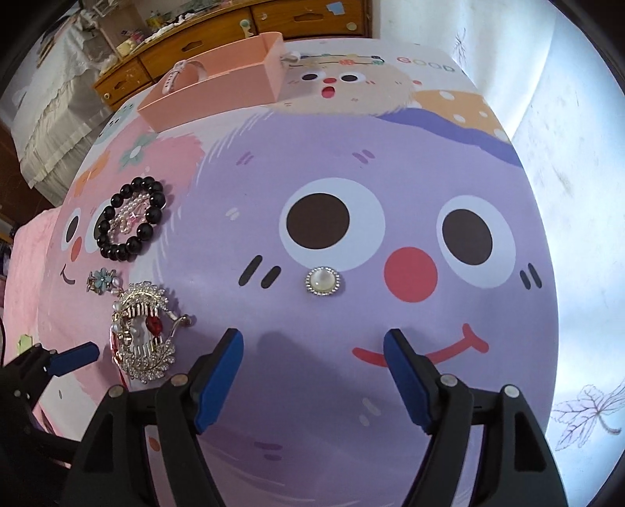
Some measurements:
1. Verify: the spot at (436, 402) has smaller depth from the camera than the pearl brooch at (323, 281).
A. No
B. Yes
B
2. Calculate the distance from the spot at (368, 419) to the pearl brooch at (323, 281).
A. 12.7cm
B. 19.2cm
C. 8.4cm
C
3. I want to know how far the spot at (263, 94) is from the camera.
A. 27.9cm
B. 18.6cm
B
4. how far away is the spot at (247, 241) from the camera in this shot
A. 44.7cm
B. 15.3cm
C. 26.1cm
B
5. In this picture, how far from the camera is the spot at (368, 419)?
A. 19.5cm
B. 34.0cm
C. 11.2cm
C
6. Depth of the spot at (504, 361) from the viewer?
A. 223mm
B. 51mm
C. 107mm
C
